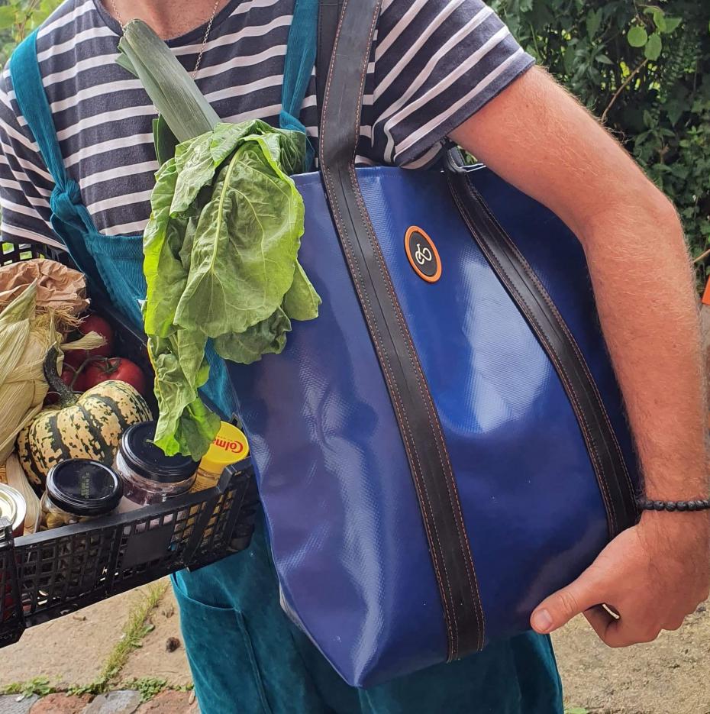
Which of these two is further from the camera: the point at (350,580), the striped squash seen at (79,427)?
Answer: the striped squash seen at (79,427)
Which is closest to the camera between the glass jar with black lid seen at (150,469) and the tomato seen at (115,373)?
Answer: the glass jar with black lid
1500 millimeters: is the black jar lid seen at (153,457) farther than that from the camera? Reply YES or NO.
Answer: NO
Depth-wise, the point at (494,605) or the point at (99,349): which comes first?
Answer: the point at (494,605)
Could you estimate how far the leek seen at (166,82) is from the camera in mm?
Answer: ~1053 millimeters
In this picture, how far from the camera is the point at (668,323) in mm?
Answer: ~1076 millimeters
